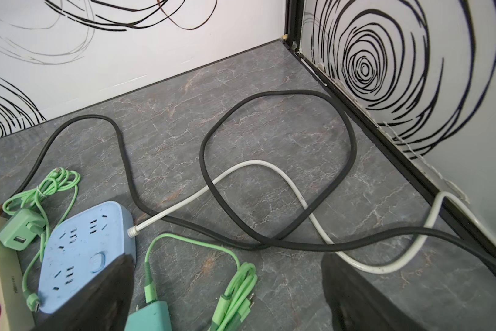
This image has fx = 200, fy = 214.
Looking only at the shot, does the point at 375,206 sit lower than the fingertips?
Nope.

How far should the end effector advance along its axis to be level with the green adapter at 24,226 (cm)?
13.2cm.

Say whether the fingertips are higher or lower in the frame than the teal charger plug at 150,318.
In the frame, the fingertips appear higher than the teal charger plug at 150,318.

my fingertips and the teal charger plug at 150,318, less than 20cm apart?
yep

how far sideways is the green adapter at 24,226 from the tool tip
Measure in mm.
268mm left to line up with the green adapter at 24,226.

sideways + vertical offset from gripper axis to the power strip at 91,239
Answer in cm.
The in-plane displacement from the gripper axis to the power strip at 91,239 amounts to 16.3cm left and 11.0cm down.

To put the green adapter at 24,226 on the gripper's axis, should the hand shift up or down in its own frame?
To aim directly at the green adapter at 24,226, the end effector must shift, in its own frame, down.

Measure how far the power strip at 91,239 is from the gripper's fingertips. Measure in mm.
approx 224mm

